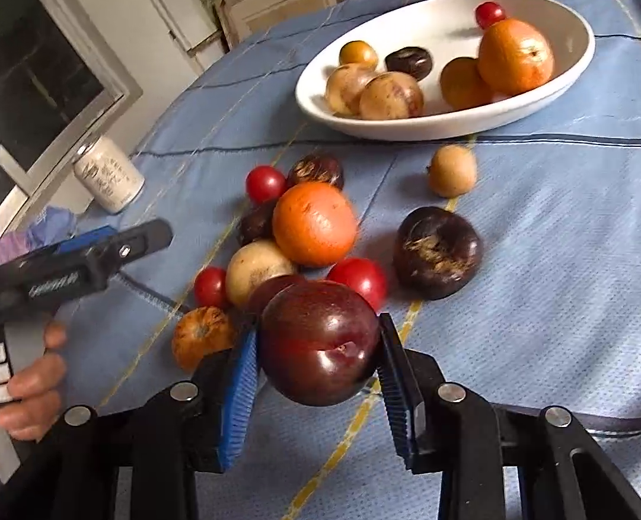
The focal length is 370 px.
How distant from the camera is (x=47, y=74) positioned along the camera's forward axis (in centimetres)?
99.3

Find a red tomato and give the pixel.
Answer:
[358,281]

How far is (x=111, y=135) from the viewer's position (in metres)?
1.196

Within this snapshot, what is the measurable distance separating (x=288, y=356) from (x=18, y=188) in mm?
1420

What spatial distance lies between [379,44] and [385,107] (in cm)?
17.1

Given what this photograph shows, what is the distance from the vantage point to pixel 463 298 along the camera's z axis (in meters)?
0.158

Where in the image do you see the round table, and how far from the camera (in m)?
(613, 243), 0.132 m

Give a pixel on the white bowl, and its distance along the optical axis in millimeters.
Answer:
[542,100], 167 millimeters

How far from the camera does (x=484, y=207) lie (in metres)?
0.181

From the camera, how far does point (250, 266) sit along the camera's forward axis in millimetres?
190

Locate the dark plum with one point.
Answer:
(319, 343)

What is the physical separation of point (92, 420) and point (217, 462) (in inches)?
1.22

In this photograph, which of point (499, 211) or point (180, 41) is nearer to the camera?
point (499, 211)

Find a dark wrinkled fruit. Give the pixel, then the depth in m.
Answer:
(435, 252), 0.159 m

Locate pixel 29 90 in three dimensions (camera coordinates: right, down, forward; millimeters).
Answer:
(-1128, -622, 955)

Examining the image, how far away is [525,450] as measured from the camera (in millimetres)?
66

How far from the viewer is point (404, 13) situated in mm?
326

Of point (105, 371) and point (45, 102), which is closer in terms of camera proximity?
point (105, 371)

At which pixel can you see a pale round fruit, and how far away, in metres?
(258, 266), 0.189 metres

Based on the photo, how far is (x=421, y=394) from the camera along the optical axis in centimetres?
8.3

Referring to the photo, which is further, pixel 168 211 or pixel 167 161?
pixel 167 161

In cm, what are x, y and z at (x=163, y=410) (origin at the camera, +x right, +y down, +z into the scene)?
(-3.6, 3.5, 7.3)

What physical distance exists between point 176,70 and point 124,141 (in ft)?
1.294
